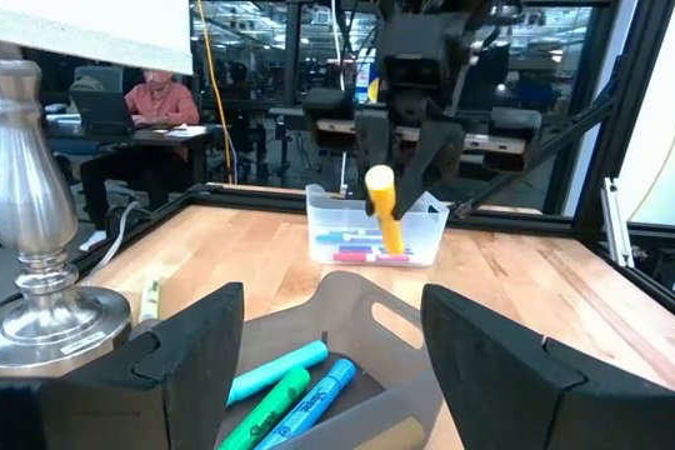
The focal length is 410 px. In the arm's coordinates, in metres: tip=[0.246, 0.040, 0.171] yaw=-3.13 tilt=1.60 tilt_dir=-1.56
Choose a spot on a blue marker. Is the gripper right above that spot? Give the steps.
Blue marker: pixel (308, 411)
Spot straight below the gripper: below the picture
Offset right in the picture ≈ 0.007 m
Offset up in the picture ≈ 0.142 m
Picture right, in the arm's axes = (cos(yaw), sin(yaw)) = (cos(-3.13), sin(-3.13)) = (-1.000, -0.012)
Picture up, in the arm's axes = (-sin(yaw), cos(yaw)) = (0.012, -1.000)
Move = offset right * picture right + offset up * picture up = 0.007 * (-1.000, -0.012) + 0.142 * (0.012, -1.000) = (-0.005, -0.142) m
New position = tip + move = (0.246, 0.040) + (-0.005, -0.142) = (0.241, -0.102) m
Length of the move = sqrt((-0.005)^2 + (-0.142)^2) = 0.142 m
Lined up (within 0.02 m)? 0.142 >= 0.02, so no
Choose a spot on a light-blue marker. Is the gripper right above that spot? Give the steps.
Light-blue marker: pixel (310, 355)
Spot straight below the gripper: below the picture
Offset right in the picture ≈ 0.010 m
Offset up in the picture ≈ 0.200 m
Picture right, in the arm's axes = (cos(yaw), sin(yaw)) = (cos(-3.13), sin(-3.13)) = (-1.000, -0.012)
Picture up, in the arm's axes = (-sin(yaw), cos(yaw)) = (0.012, -1.000)
Move = offset right * picture right + offset up * picture up = 0.010 * (-1.000, -0.012) + 0.200 * (0.012, -1.000) = (-0.008, -0.200) m
New position = tip + move = (0.246, 0.040) + (-0.008, -0.200) = (0.238, -0.160) m
Length of the move = sqrt((-0.008)^2 + (-0.200)^2) = 0.200 m
Lined up (within 0.02 m)? 0.200 >= 0.02, so no
